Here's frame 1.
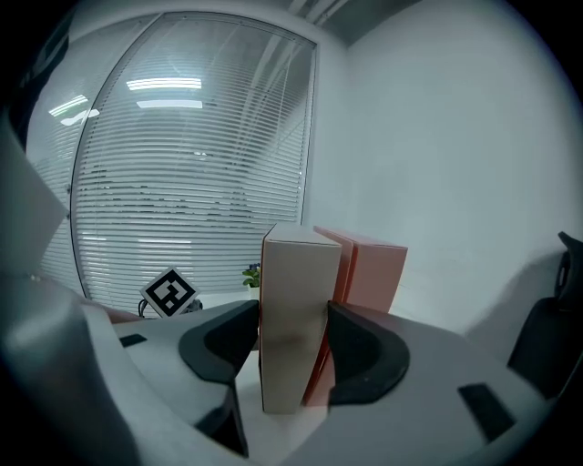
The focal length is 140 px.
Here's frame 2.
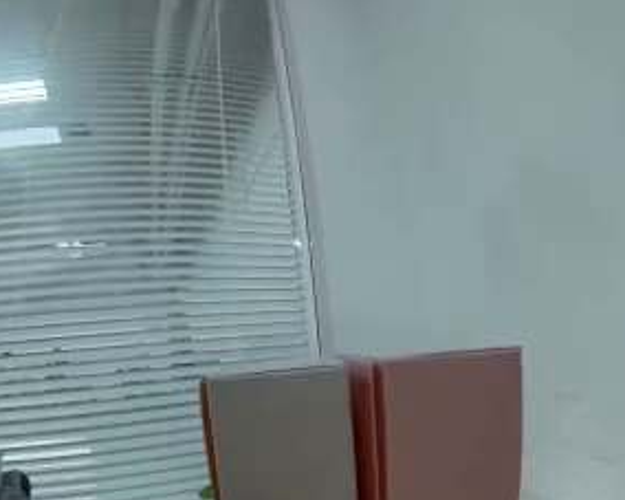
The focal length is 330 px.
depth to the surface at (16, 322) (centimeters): 43.8
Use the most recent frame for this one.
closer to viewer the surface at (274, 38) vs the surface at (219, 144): surface at (219, 144)
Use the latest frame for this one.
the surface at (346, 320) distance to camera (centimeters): 66.4
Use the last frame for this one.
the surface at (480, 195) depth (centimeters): 67.4
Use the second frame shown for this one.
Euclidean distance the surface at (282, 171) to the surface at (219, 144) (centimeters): 15.0
